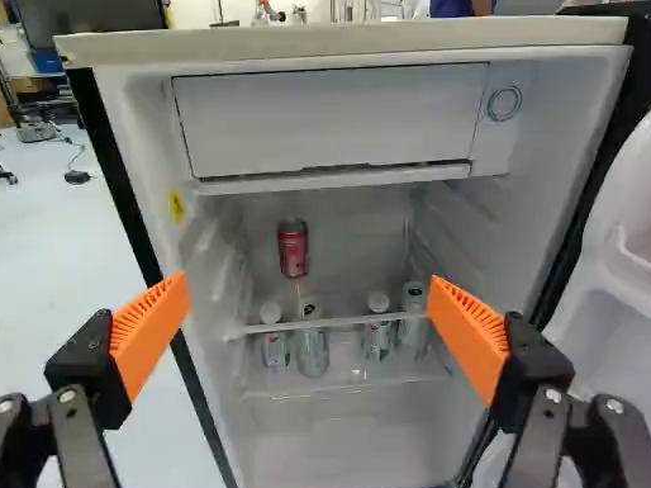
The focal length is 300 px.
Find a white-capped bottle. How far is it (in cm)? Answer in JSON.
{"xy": [272, 345], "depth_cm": 56.5}
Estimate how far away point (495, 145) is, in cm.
36.3
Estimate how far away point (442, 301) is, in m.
0.17
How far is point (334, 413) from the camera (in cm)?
69.1
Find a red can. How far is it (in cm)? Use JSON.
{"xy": [294, 246], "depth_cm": 54.6}
